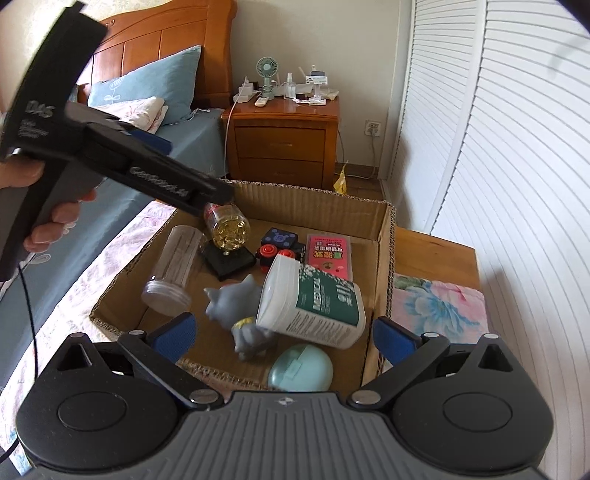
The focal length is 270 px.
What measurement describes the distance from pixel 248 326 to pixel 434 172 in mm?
829

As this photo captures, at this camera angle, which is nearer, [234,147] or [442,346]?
[442,346]

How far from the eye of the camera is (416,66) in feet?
2.869

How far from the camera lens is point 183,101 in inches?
38.82

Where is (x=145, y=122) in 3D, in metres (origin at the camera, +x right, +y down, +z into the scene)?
(-0.530, -0.498, 0.862)

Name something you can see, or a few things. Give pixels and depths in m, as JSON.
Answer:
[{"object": "white cotton swab tub", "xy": [313, 302], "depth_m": 0.206}, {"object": "grey toy", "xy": [240, 314], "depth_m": 0.236}, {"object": "bottle", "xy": [227, 225], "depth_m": 0.302}, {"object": "wooden nightstand", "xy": [284, 140], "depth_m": 1.050}, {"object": "black case", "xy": [229, 260], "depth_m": 0.317}, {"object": "pink card box", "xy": [330, 255], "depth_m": 0.318}]

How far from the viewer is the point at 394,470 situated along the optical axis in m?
0.034

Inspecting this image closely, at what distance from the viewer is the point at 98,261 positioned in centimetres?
35.9

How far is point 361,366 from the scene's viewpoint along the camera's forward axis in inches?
9.14

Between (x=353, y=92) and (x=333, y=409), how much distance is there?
145.5 cm

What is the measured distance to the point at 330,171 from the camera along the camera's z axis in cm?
113.2

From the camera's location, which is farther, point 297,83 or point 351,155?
point 351,155

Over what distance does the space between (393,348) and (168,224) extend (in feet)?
0.916

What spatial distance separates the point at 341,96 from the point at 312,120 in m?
0.422

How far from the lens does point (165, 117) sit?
96.4 cm

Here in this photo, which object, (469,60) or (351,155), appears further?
(351,155)

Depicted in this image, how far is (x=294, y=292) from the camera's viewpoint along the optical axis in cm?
20.7

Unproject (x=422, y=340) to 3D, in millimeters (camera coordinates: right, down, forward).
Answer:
(51, 32, 89)
